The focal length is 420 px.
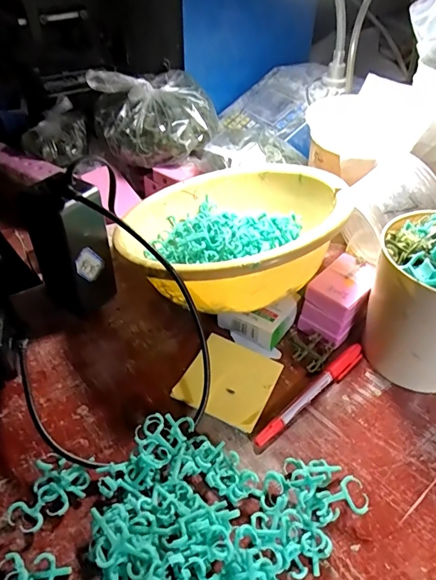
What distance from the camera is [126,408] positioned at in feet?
1.131

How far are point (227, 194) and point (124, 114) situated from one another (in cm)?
17.9

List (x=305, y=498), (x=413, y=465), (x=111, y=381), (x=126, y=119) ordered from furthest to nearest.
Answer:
(x=126, y=119) > (x=111, y=381) > (x=413, y=465) > (x=305, y=498)

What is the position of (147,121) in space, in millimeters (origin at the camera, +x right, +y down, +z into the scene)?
(-89, -213, 527)

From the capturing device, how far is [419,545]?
27.5 centimetres

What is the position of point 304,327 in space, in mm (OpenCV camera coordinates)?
(85, 37, 408)

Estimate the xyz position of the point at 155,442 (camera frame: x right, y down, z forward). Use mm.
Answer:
(-45, 111, 303)

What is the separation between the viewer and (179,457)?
0.303m

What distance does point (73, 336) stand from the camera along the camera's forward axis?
1.324ft

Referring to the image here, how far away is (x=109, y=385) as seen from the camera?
1.194 feet

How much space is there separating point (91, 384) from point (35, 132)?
0.386 m

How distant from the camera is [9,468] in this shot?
0.305 metres

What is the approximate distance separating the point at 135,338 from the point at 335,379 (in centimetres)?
19.1

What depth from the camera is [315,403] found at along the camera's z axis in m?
0.355

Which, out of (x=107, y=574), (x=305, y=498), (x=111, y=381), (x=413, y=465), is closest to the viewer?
(x=107, y=574)

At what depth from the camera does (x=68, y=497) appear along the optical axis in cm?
28.8

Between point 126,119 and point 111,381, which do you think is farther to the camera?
point 126,119

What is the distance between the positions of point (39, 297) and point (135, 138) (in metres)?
0.236

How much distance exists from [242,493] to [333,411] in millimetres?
108

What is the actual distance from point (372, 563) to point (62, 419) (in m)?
0.247

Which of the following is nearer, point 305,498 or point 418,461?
point 305,498

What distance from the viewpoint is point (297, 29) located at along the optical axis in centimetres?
65.8

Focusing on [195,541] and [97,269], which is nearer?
[195,541]
